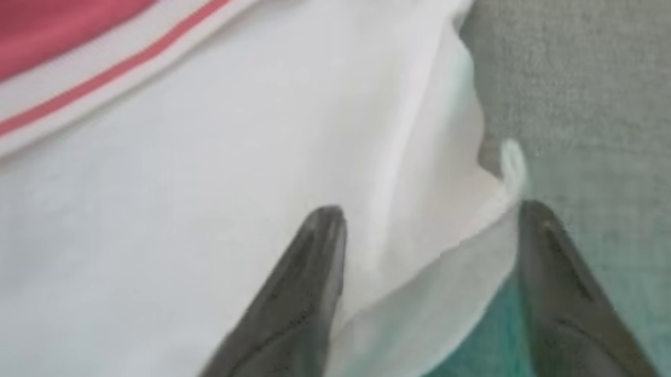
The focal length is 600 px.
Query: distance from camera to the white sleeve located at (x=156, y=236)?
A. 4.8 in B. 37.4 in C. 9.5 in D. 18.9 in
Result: A. 4.8 in
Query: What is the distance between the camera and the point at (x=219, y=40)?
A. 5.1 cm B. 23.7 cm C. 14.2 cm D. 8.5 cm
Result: C. 14.2 cm
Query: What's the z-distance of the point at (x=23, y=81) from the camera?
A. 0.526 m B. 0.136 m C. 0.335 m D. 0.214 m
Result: B. 0.136 m
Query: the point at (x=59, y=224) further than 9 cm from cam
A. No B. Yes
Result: B. Yes
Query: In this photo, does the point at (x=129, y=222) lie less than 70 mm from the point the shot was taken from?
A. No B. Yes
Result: A. No
